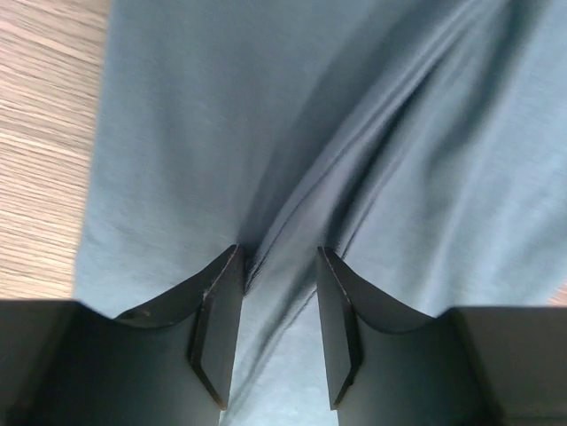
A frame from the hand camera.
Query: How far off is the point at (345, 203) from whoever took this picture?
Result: Approx. 14.2cm.
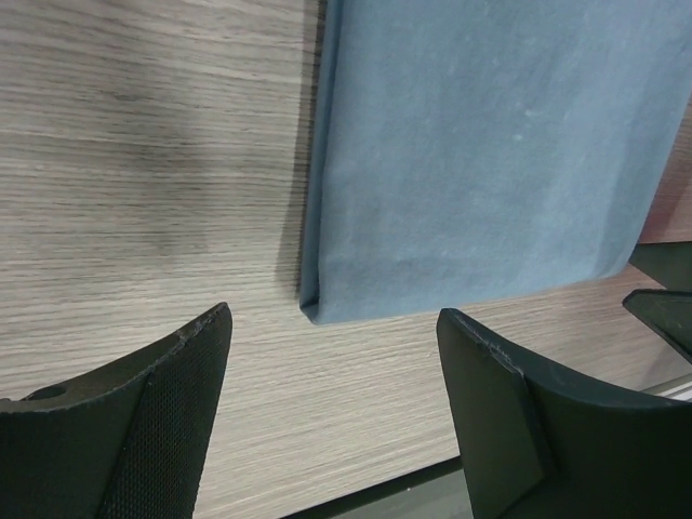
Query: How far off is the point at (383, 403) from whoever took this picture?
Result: Approx. 26.9cm.
